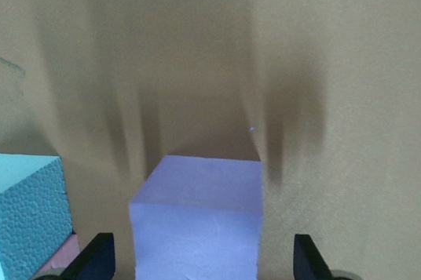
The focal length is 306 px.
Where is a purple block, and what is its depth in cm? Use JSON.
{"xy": [196, 232], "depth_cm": 13.4}
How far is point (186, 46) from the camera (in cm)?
16.7
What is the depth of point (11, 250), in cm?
15.8
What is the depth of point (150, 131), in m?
0.18
